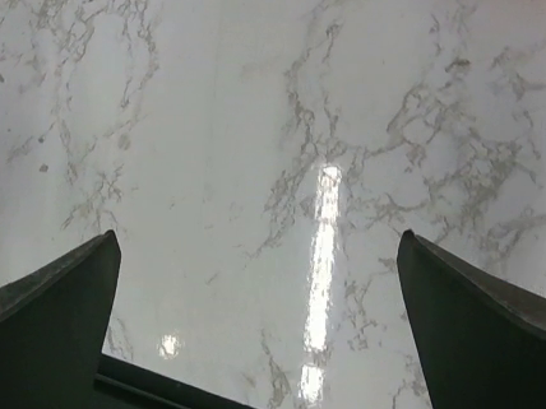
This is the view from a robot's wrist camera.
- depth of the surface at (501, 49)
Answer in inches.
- 10.5 in
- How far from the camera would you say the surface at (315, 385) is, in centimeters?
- 31.9 cm
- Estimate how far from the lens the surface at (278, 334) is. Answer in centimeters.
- 33.0 cm
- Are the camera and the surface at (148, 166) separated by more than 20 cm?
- yep
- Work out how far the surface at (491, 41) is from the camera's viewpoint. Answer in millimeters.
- 269 mm
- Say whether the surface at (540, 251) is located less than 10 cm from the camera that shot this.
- nope
